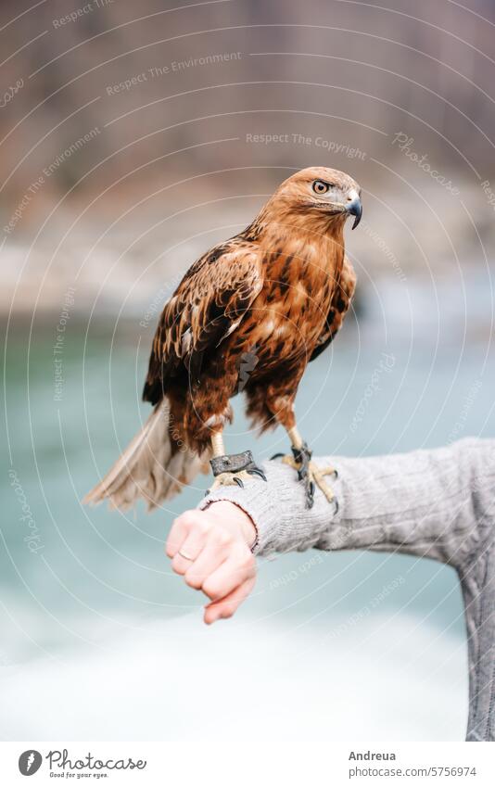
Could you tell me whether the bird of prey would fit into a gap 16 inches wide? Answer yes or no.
Yes
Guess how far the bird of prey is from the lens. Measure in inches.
40.5
